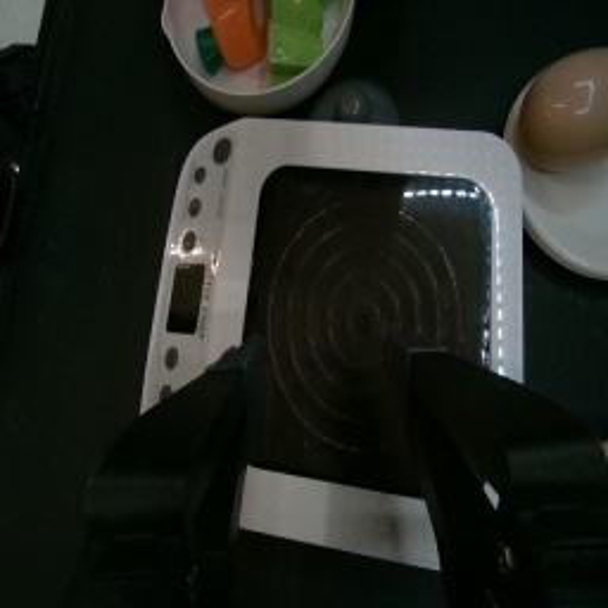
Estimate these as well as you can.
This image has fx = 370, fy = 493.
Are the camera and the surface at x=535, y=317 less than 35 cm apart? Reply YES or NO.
YES
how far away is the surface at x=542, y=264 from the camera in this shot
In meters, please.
Around 0.234 m
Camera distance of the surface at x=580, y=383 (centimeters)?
Around 22.3 cm
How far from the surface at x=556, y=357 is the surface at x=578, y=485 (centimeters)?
Around 20.0 cm
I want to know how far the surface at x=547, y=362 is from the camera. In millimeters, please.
Around 225 mm
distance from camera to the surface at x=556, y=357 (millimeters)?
Around 225 mm
